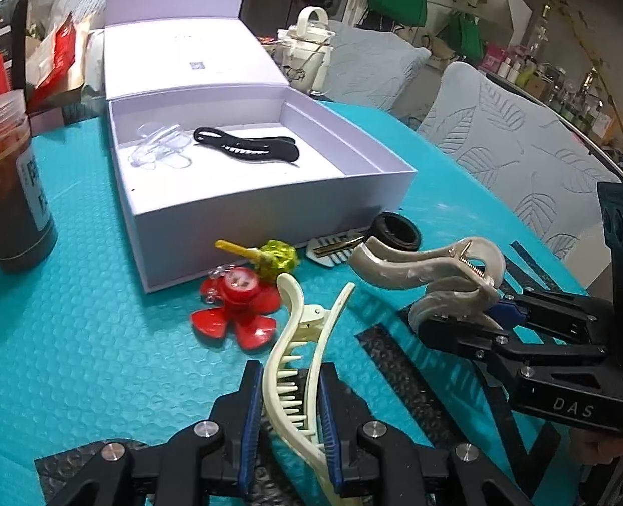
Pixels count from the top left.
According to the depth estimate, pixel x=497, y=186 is 0.508 m from the camera.
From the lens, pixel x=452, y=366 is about 0.183 m away.
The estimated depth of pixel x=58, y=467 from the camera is 0.079 m.
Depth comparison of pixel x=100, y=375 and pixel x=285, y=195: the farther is pixel x=285, y=195.
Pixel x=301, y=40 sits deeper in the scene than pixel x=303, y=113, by 0.159 m.
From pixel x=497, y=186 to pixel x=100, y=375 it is 0.638 m.
